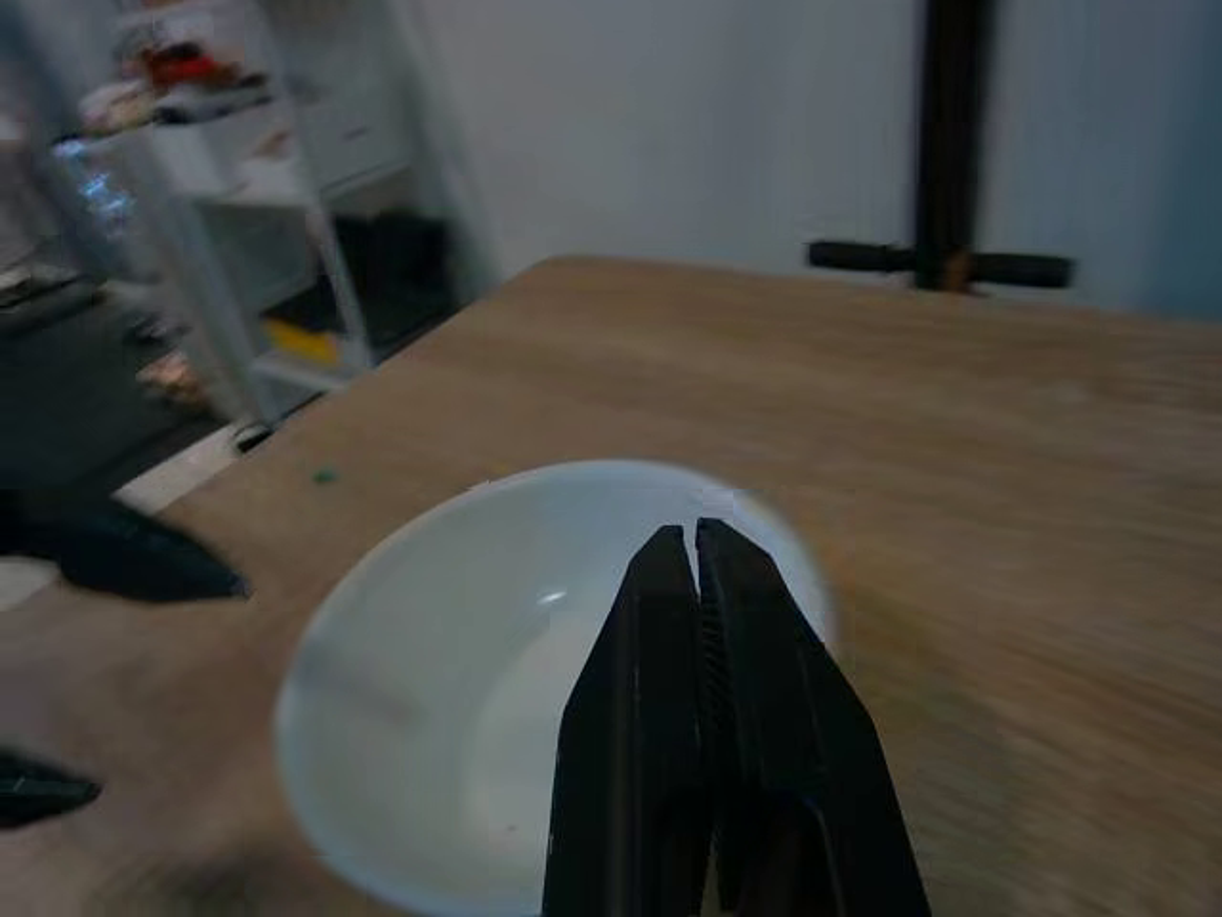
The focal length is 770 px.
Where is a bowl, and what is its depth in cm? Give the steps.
Pixel: (371, 705)
Endpoints: (321, 853), (724, 484)
Size in pixels = √((724 - 321)² + (853 - 484)²) = 546 px
Physical size ≈ 13.7 cm
Depth = focal length · physical size / size in pixels = 770 · 13.7 / 546 = 19.3 cm
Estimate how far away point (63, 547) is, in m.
0.160
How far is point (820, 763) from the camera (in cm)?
6.4
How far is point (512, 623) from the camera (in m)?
0.240
